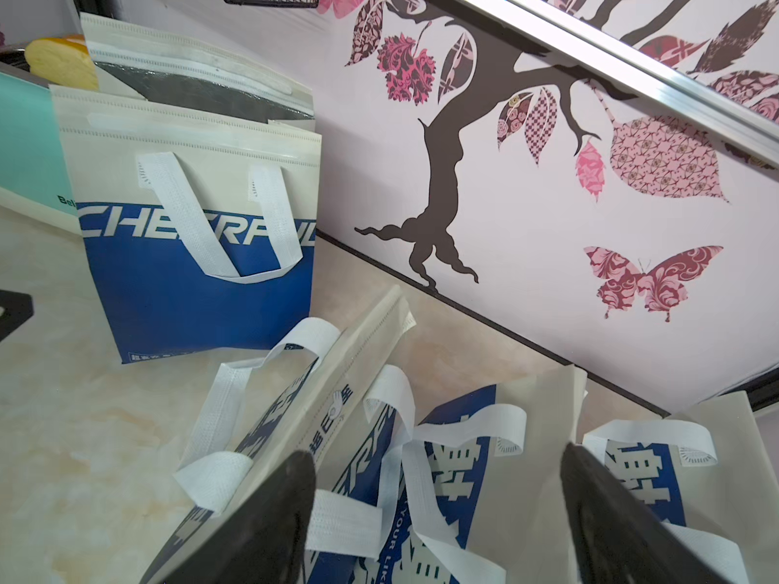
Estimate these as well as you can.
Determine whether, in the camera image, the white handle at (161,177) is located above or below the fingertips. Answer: Above.
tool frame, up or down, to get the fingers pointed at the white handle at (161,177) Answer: Up.
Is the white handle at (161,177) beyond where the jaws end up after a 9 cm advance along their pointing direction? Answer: Yes.
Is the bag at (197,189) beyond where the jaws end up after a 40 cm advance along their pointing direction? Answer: No.
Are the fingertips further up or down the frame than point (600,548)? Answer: Up.
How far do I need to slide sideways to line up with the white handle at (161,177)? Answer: Left 22.7 cm.
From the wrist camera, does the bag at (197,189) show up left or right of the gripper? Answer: Left.
